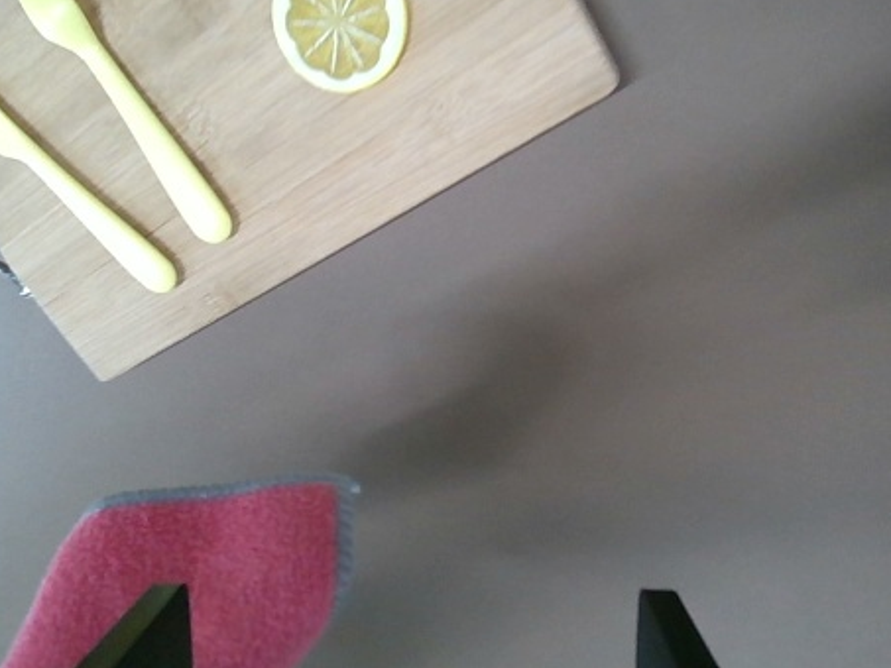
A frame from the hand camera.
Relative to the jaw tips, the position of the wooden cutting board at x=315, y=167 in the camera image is higher.
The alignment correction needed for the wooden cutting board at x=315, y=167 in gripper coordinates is 6 centimetres to the left and 11 centimetres up.
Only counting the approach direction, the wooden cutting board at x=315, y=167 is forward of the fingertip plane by 20 centimetres.
